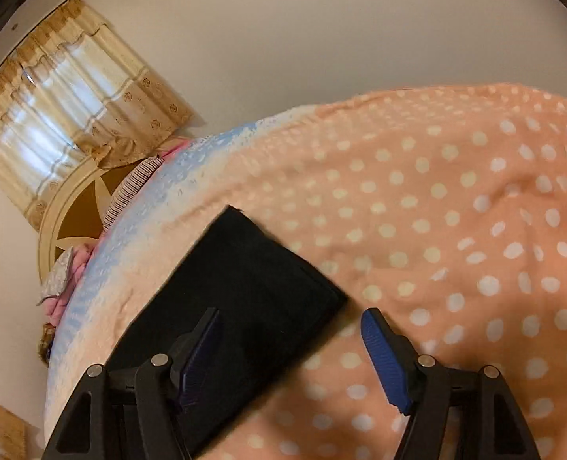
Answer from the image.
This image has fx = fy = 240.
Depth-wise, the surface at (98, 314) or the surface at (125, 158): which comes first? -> The surface at (98, 314).
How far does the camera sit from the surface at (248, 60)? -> Around 1.29 m.
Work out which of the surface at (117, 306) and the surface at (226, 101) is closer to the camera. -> The surface at (117, 306).
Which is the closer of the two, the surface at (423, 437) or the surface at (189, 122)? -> The surface at (423, 437).
